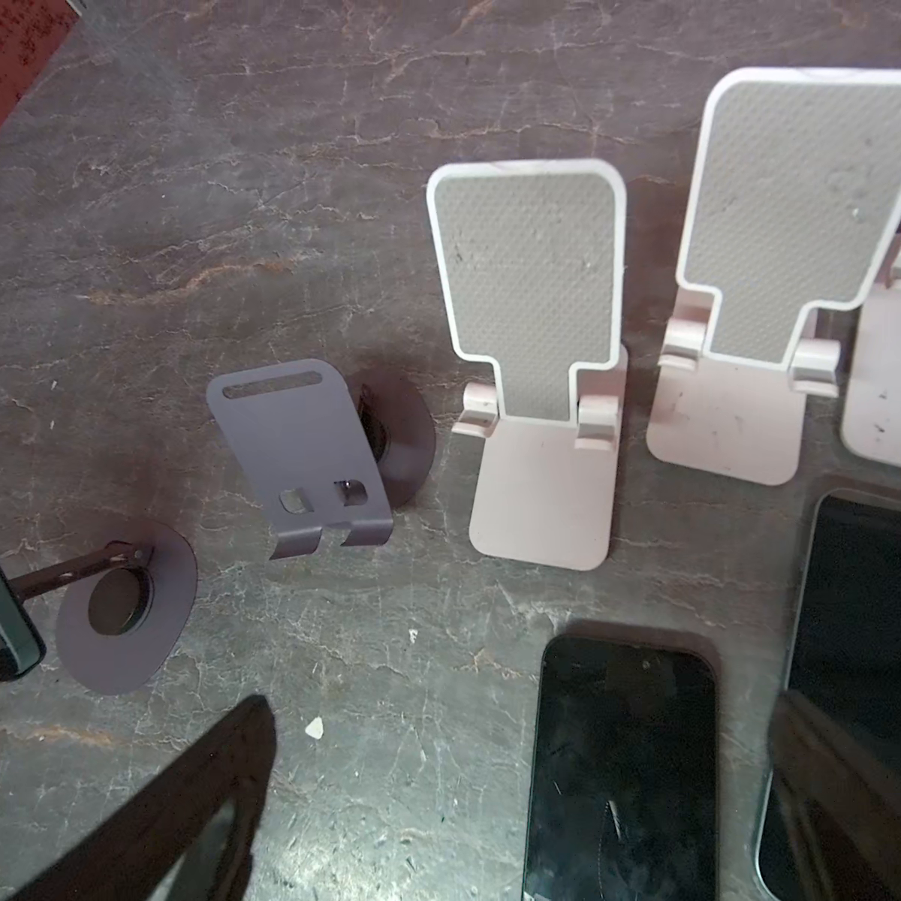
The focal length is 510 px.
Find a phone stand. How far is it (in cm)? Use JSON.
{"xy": [529, 230], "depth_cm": 16.6}
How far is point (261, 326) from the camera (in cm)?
32.1
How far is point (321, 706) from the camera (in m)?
0.238
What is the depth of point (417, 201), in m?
0.329
